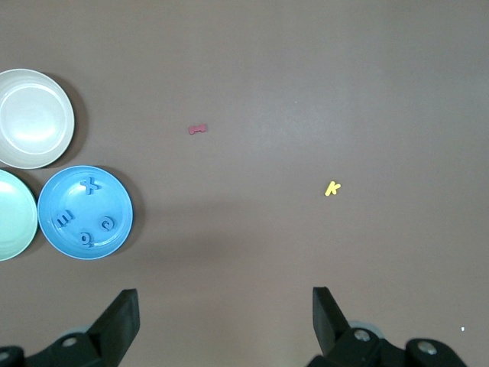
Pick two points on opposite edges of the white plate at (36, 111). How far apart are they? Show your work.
Physical size ≈ 19.2 cm
Edges: (37, 72), (37, 167)
Apparent size = 167 - 72 = 95 px
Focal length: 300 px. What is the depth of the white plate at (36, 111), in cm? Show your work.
Distance from the camera = focal length · physical size / apparent size = 300 · 19.2 / 95 = 60.6 cm
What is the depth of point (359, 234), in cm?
63.2
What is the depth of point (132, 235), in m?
0.635
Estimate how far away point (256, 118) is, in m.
0.610
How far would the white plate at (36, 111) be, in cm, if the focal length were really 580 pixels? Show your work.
Distance from the camera = focal length · physical size / apparent size = 580 · 19.2 / 95 = 117.2 cm
